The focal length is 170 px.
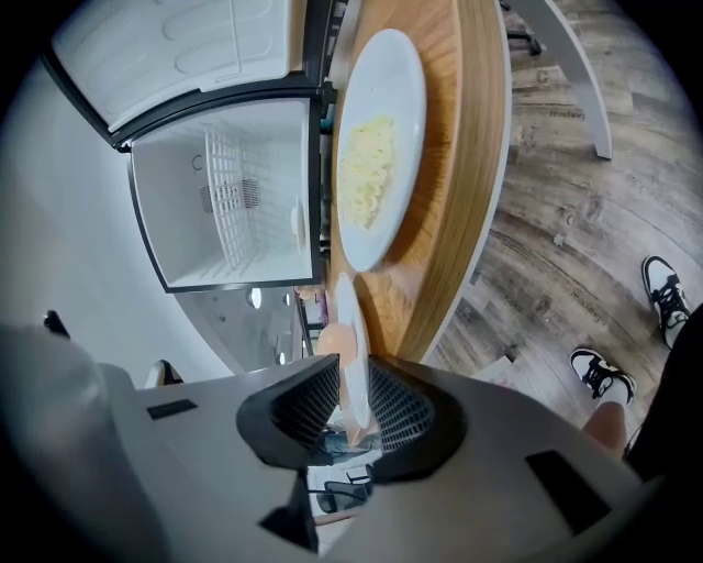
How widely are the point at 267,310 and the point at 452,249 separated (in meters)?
5.852

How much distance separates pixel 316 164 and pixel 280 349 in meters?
6.063

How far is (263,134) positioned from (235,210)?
0.227 m

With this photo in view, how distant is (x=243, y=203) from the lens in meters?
0.451

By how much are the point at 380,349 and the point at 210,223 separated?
0.643 meters

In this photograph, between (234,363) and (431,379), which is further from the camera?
(234,363)

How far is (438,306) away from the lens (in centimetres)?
7.4

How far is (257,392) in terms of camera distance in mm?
56

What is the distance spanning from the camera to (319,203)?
325 millimetres

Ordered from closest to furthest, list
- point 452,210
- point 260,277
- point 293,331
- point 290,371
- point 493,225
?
point 452,210, point 290,371, point 260,277, point 493,225, point 293,331

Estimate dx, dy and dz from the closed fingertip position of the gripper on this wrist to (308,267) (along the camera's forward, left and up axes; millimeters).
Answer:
(300, 101, 77)

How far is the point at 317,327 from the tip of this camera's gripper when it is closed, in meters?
1.742

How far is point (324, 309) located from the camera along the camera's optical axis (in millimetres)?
699

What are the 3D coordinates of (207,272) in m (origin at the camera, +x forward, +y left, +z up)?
(0.376, 0.400, 0.014)

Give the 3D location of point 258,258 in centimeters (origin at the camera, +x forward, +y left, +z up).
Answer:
(45.6, 27.5, 5.4)

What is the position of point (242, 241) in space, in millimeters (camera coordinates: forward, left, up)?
(458, 340, 112)

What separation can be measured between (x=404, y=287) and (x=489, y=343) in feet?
2.971

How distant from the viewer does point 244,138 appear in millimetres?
335

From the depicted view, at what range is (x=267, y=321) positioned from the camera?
5.016 meters

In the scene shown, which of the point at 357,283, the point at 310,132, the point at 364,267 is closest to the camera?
the point at 364,267

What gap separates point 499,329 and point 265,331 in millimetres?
5715

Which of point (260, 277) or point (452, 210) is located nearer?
point (452, 210)

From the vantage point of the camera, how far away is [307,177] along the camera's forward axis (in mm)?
292

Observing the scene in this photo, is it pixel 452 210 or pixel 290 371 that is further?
pixel 290 371

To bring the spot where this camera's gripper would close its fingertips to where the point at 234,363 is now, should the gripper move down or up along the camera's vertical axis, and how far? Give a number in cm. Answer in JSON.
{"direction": "down", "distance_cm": 124.6}

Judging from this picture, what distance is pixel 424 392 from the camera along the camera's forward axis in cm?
6.0

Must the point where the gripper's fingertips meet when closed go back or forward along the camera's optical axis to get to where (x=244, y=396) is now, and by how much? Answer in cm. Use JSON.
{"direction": "back", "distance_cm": 5.5}
